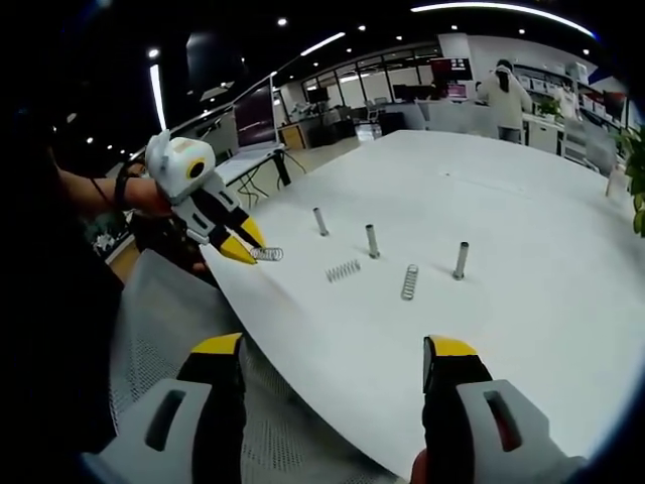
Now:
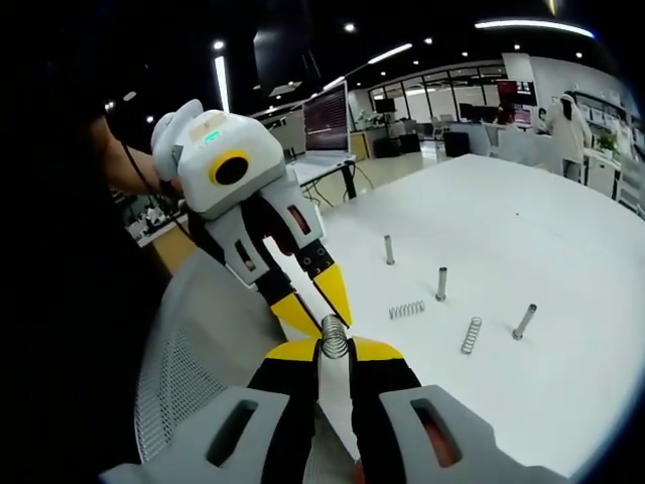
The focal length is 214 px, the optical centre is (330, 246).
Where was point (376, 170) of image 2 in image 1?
[310, 158]
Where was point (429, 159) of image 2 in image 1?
[365, 142]
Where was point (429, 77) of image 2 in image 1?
[363, 62]
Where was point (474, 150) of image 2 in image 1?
[409, 127]
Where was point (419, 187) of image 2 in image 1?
[350, 165]
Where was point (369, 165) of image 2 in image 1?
[304, 155]
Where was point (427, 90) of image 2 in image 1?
[361, 75]
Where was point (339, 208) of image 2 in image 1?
[274, 196]
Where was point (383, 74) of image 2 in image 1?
[316, 64]
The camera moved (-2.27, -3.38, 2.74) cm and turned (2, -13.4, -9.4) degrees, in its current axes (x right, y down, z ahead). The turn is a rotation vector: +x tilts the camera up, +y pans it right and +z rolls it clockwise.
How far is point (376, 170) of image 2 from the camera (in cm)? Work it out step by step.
In image 1: (310, 158)
Lens distortion: small
With the camera's turn undone = (310, 158) rotated by (-2, 13.4, 9.4) degrees = (374, 168)
Disparity in x = 374 − 376 = -2 px, too small to triangulate
Estimated depth ≈ 385.3 cm
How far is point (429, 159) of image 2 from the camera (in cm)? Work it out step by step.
In image 1: (365, 142)
Lens distortion: too large to triangulate
Estimated depth ≈ 382.6 cm
